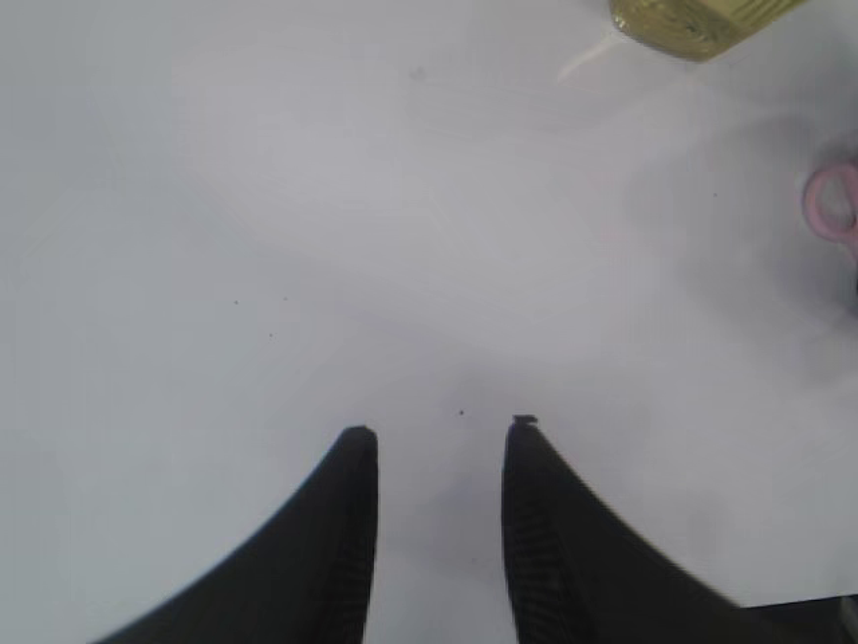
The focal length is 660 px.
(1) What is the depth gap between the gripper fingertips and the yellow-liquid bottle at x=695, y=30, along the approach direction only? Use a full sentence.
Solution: To be level with the yellow-liquid bottle at x=695, y=30, the gripper must still advance 19.7 cm.
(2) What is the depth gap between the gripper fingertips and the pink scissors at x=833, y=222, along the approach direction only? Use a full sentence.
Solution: To be level with the pink scissors at x=833, y=222, the gripper must still advance 19.5 cm.
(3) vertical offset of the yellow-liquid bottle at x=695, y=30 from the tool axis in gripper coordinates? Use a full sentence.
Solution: The TCP, moving up or down in the tool frame to center on the yellow-liquid bottle at x=695, y=30, needs to go 7.8 cm up.
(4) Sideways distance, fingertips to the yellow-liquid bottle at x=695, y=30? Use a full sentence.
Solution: The arm's lateral step to align the jaws with the yellow-liquid bottle at x=695, y=30 is 10.7 cm right.
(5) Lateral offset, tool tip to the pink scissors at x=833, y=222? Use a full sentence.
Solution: The sideways correction needed to align the end effector with the pink scissors at x=833, y=222 is 18.0 cm right.
